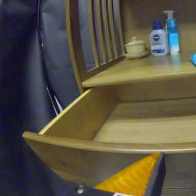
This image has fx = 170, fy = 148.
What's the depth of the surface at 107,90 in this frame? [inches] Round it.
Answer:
I'd say 19 in.
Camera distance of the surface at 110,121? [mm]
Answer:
Somewhere near 455 mm.
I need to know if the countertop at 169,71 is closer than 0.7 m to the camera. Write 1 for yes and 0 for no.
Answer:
1
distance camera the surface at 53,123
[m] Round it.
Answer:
Approximately 0.29 m.
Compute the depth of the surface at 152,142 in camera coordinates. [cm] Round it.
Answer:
Around 32 cm.
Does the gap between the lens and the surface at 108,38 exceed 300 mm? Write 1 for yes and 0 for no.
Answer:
1
